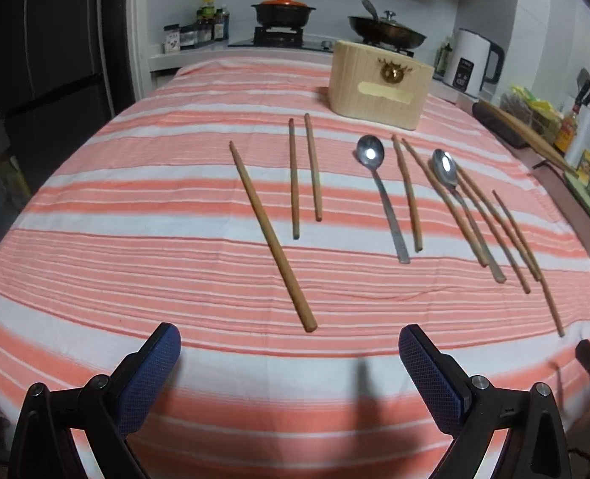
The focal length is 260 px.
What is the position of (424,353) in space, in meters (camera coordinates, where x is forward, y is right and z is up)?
(0.082, 0.049, -0.042)

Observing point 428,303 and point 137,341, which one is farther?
point 428,303

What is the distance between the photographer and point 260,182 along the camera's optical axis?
22.7 cm

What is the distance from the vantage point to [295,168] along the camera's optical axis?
0.246 meters

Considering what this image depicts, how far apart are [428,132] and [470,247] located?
0.277 metres

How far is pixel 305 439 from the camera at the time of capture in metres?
0.097

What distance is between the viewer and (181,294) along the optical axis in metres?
0.145

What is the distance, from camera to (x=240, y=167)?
24.1 cm

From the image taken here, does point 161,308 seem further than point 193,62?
No

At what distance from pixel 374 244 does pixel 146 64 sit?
83.4cm

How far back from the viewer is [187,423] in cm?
9.5

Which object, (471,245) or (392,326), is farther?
(471,245)

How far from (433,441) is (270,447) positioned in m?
0.087

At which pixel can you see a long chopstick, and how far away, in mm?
[271, 236], 183 mm

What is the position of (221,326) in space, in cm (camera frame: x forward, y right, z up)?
(13.5, -4.1, -4.8)

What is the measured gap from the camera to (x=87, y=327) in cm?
11.8

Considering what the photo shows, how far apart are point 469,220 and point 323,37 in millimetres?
1175

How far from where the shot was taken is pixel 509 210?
259 millimetres
